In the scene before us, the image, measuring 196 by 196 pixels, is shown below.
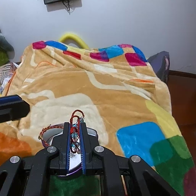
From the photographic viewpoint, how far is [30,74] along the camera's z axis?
1.610ft

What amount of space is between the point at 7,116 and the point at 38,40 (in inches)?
61.31

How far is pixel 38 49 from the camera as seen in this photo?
0.574 meters

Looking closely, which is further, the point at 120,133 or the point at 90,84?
the point at 90,84

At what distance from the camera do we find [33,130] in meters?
0.230

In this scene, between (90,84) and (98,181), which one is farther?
(90,84)

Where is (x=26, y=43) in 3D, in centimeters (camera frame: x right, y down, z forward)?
(-93.6, -76.6, 126.8)

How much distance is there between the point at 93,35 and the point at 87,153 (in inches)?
55.04

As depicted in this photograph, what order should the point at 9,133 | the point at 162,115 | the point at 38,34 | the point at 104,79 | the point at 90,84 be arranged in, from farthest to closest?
the point at 38,34, the point at 104,79, the point at 90,84, the point at 162,115, the point at 9,133

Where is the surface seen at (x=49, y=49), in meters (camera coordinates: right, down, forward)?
(-0.260, -0.270, 0.576)

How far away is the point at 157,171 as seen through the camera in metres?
0.159

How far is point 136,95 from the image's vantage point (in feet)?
1.078

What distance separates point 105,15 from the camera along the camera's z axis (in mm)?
1075

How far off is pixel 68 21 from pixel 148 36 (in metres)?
0.959

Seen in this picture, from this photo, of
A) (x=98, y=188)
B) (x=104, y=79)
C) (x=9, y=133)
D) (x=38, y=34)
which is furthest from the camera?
(x=38, y=34)

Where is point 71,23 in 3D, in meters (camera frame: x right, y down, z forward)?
(-0.263, -0.860, 1.145)

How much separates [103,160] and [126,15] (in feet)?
4.636

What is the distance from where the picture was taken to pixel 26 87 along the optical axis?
1.149 feet

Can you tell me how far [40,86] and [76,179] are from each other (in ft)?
0.956

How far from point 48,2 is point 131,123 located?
1389mm

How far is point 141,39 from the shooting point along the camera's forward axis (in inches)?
48.66

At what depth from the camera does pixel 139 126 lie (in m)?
0.242

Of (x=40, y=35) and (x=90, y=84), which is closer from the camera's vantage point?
(x=90, y=84)
